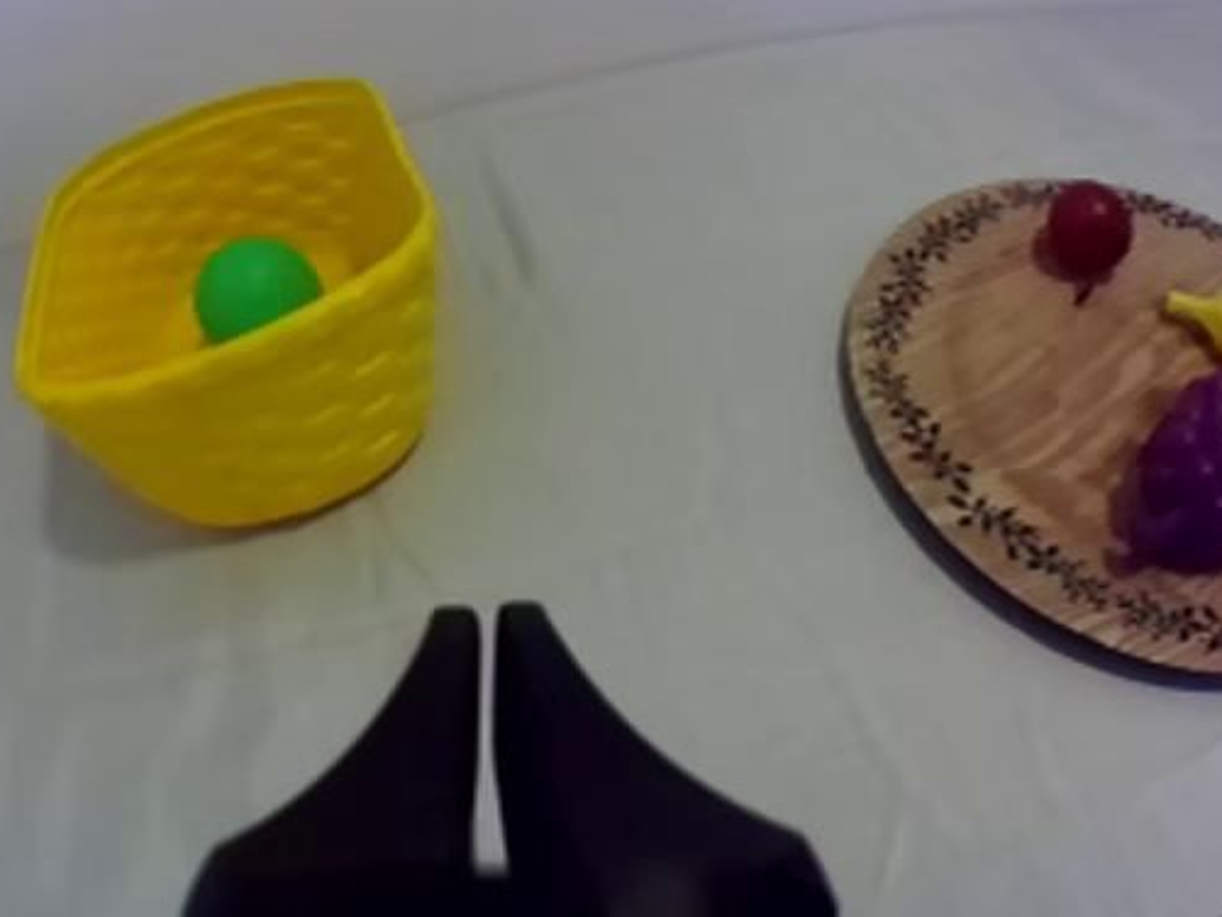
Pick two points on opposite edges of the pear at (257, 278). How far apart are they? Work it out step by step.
True span ≈ 6.2 cm
Opposite edges: (196, 309), (303, 256)
Span in pixels = sqrt((303 - 196)^2 + (309 - 256)^2) = 119 px
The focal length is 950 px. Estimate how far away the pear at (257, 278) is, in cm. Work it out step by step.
Depth = focal length * true span / span in pixels = 950 * 6.2 / 119 = 49.5 cm
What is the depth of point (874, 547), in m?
0.37
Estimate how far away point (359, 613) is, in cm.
39.9
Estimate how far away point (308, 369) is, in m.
0.36
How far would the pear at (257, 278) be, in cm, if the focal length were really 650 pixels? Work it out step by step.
Depth = focal length * true span / span in pixels = 650 * 6.2 / 119 = 33.9 cm
